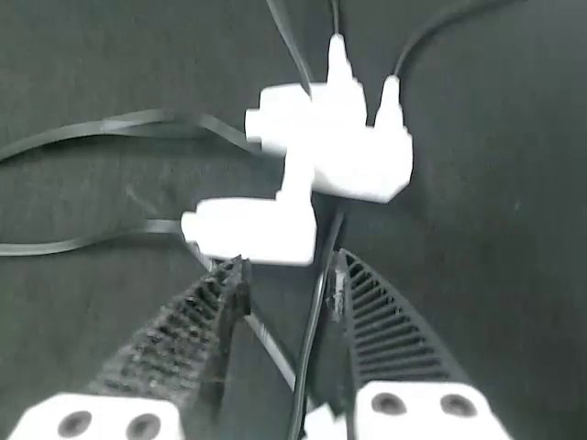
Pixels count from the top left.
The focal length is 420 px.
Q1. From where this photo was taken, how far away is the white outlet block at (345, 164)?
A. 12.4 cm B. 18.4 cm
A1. B.

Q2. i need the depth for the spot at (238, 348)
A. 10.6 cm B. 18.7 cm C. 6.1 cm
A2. B.

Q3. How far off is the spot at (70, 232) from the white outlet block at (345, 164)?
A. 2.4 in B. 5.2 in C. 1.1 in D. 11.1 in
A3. B.

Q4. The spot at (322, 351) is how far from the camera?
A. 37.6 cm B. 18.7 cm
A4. B.

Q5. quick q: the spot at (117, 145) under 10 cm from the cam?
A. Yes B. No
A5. B.

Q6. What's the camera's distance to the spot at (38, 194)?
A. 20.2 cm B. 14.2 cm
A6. A.

